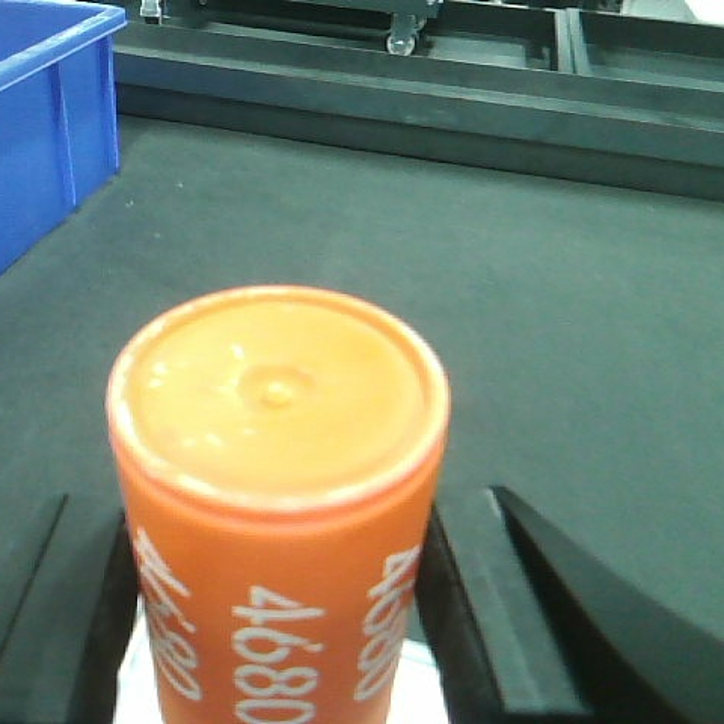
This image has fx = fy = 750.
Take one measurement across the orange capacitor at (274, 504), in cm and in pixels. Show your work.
Actual size: about 3.7 cm
Edge pixels: (125, 504), (430, 504)
Size in the image = 430 - 125 = 305 px
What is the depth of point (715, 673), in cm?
6.6
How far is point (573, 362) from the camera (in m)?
0.586
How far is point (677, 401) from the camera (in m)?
0.552
